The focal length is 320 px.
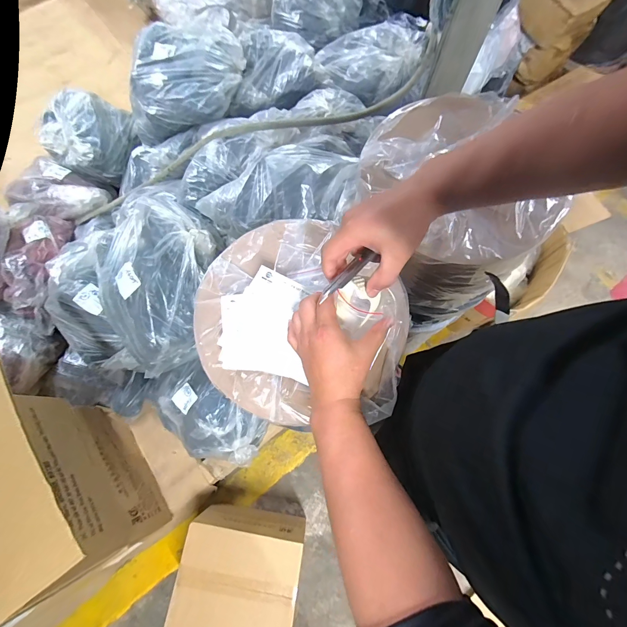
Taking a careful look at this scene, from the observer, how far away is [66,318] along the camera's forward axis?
915mm

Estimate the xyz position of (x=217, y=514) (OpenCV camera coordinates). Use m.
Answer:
(-0.295, 0.615, 0.972)

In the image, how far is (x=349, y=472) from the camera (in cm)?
29.1

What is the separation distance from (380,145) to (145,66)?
3.169ft

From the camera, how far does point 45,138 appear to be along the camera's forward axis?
1123 millimetres

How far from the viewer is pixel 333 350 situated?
1.147ft

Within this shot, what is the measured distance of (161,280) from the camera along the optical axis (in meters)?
0.80

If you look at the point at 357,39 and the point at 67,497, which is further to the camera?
the point at 357,39

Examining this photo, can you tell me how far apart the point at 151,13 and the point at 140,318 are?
1674 millimetres

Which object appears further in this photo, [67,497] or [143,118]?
[143,118]

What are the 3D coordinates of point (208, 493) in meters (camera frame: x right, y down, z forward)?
(-0.348, 0.596, 1.049)

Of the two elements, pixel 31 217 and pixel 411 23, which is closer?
pixel 31 217

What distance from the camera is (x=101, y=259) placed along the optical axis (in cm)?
86.7

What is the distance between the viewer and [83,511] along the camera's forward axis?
0.71m

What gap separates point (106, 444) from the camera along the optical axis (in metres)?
0.94

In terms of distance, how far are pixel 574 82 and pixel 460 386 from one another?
151.3cm

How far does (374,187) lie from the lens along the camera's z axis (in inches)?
20.83

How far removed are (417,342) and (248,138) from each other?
0.76 m

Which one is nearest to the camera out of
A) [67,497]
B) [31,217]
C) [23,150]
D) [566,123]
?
[566,123]

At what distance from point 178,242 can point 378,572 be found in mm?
775

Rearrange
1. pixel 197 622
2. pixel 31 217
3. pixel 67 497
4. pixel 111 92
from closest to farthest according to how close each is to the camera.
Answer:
1. pixel 67 497
2. pixel 197 622
3. pixel 31 217
4. pixel 111 92

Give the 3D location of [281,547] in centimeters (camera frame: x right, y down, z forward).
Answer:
(-8.6, 63.2, 85.9)

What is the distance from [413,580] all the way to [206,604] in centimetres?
87.7
